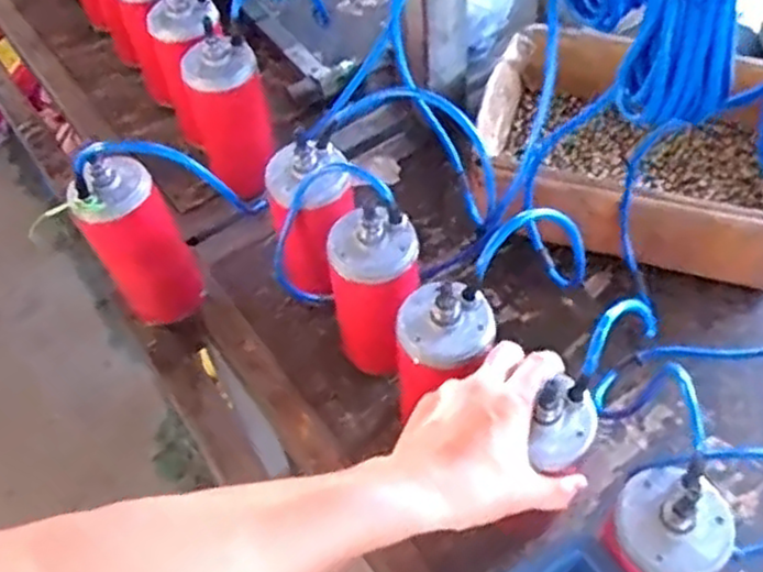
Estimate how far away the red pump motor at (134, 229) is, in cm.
77.5
